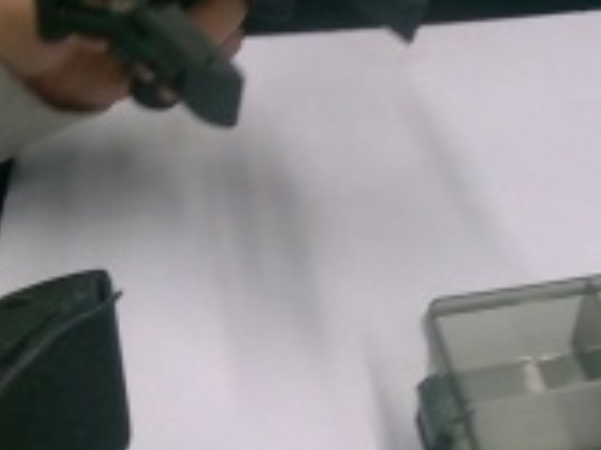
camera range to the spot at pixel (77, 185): 42 cm
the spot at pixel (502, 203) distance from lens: 39 cm
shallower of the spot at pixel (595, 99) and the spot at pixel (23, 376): the spot at pixel (23, 376)
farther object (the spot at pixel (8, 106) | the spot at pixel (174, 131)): the spot at pixel (174, 131)
